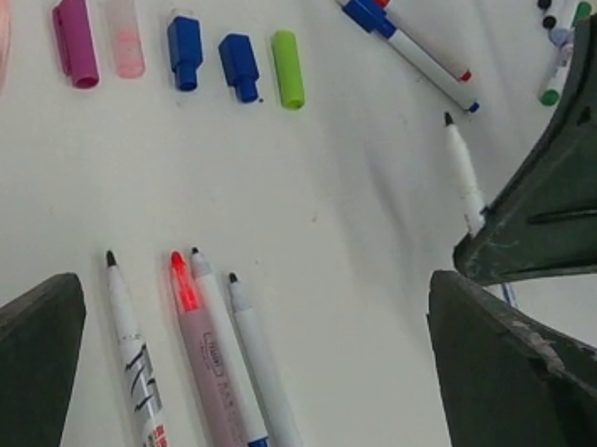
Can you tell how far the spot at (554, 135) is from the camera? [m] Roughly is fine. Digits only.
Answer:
0.28
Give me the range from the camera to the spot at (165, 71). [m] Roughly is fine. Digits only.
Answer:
0.30
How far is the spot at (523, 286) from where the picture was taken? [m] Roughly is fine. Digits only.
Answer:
0.38
